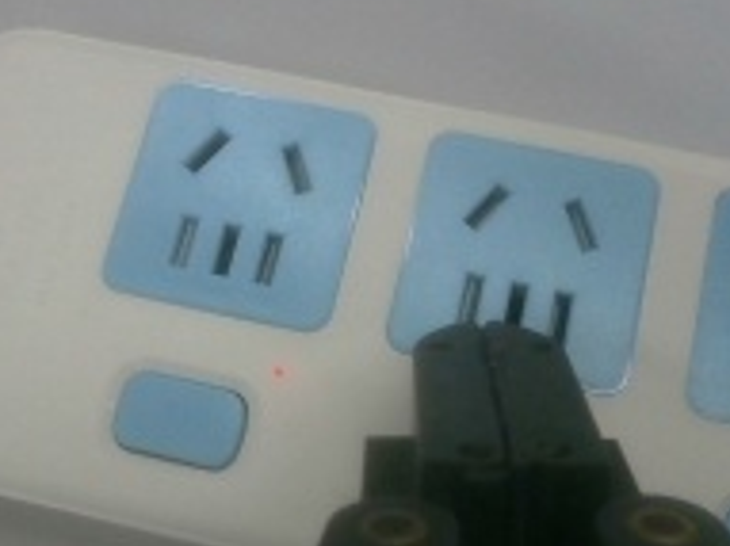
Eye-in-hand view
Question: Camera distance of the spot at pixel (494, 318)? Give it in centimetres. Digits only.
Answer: 11.5

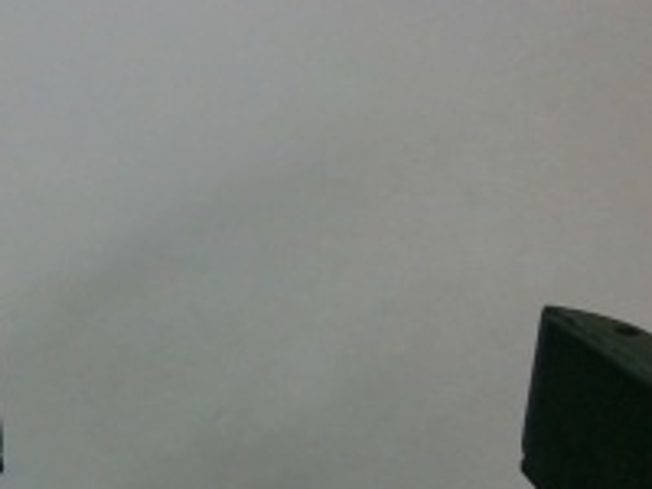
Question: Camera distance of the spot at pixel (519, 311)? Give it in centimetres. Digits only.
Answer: 17.7

